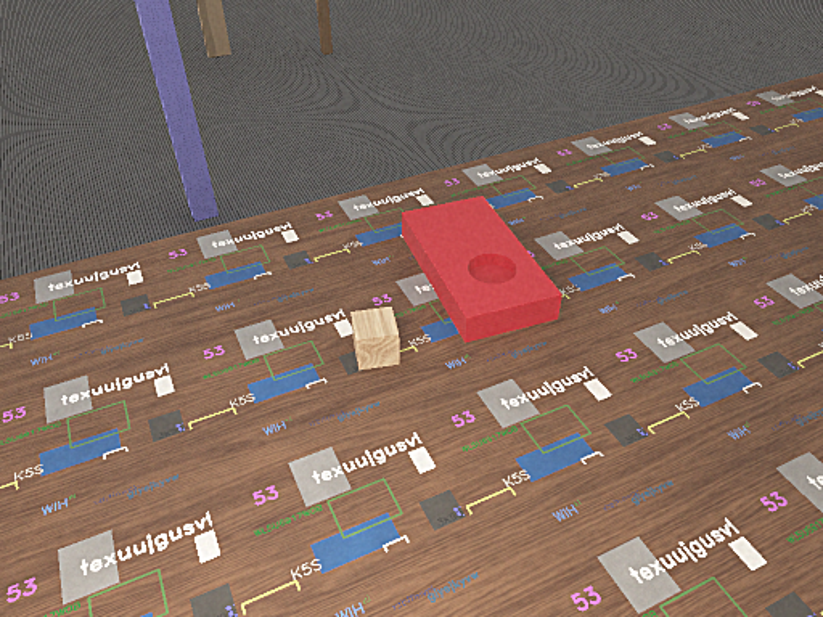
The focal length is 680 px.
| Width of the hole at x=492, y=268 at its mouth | 4.6 cm |
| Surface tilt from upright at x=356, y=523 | 90 deg |
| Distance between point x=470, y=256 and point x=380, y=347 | 14.4 cm |
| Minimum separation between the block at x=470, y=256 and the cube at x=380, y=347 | 5.8 cm |
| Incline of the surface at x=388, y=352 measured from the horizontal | 90 deg |
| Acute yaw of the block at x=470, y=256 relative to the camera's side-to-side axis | 71 deg |
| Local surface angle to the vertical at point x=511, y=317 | 0 deg |
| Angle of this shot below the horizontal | 41 deg |
